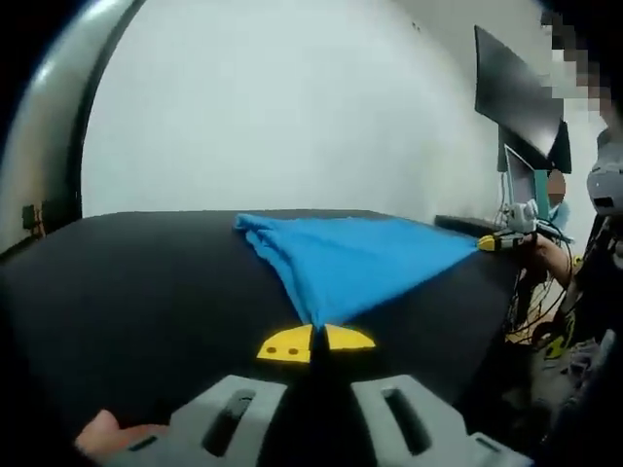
The vector from the plain white wall located at (x=292, y=107) to the bench located at (x=146, y=302) has a length of 29 inches.
distance from pixel (x=204, y=323) to pixel (x=488, y=227) is roughly 57 inches
Of the bench located at (x=146, y=302) and the plain white wall located at (x=292, y=107), nearest the camera position is the bench.
Between pixel (x=421, y=178) and pixel (x=352, y=319), the lens is nearest to pixel (x=352, y=319).
The camera is separated from pixel (x=228, y=293) by 6 inches.
In the depth comparison of pixel (x=371, y=94) and pixel (x=488, y=227), the closer one is pixel (x=371, y=94).
The distance of pixel (x=371, y=94) from pixel (x=421, y=178) is about 23 inches.
Given pixel (x=458, y=170) and pixel (x=204, y=323), the farther one from the lens is pixel (x=458, y=170).
